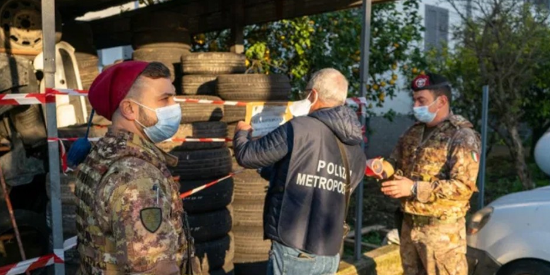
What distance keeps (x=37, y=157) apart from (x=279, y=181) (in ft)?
11.9

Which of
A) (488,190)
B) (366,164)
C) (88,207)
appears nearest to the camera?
(88,207)

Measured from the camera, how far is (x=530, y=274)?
443cm

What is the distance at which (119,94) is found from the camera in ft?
7.11

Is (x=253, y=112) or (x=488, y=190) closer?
(x=253, y=112)

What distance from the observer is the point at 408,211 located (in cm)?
397

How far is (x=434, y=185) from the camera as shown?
146 inches

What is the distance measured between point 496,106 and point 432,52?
2592 mm

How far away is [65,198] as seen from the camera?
14.7 feet

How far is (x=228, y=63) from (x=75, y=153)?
4.03m

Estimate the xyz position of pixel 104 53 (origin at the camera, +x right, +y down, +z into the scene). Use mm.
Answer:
(-4277, -2117, 14008)

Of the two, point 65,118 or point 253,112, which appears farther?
point 65,118

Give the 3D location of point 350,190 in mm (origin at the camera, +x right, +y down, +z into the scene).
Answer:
(439, 307, 3244)

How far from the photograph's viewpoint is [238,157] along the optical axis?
10.2 feet

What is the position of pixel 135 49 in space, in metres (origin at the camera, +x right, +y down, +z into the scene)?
(-1.82, -1.15, 7.28)

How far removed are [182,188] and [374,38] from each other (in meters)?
6.00

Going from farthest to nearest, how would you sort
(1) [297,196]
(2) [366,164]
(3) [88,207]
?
(2) [366,164]
(1) [297,196]
(3) [88,207]

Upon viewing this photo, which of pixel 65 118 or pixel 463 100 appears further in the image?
pixel 463 100

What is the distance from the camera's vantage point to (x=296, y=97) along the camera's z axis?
906 centimetres

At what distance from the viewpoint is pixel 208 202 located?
5184 mm

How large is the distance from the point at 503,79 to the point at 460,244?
7.35 m

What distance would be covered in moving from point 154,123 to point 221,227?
3.15m

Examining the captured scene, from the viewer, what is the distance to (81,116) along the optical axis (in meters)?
6.56
